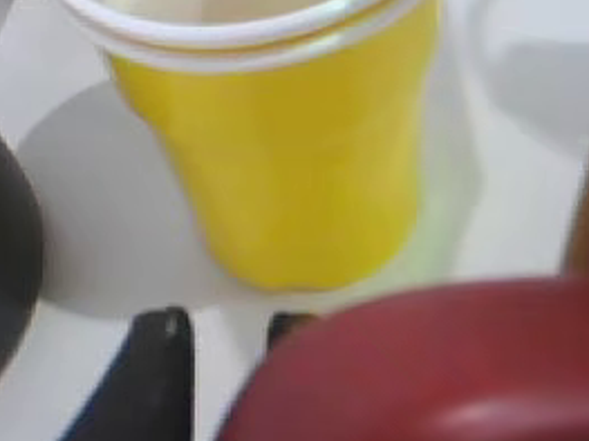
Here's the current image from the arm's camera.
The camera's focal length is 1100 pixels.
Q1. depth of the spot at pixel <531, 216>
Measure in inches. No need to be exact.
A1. It's 9 in away.

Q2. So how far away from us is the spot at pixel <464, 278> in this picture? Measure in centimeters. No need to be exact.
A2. About 22 cm from the camera.

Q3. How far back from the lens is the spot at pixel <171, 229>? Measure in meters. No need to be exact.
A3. The depth is 0.24 m.

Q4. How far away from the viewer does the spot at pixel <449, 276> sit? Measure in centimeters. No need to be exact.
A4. The depth is 22 cm.

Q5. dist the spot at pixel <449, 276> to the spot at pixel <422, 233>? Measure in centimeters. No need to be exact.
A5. It's about 1 cm.

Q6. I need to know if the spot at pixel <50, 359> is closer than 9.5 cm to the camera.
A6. No

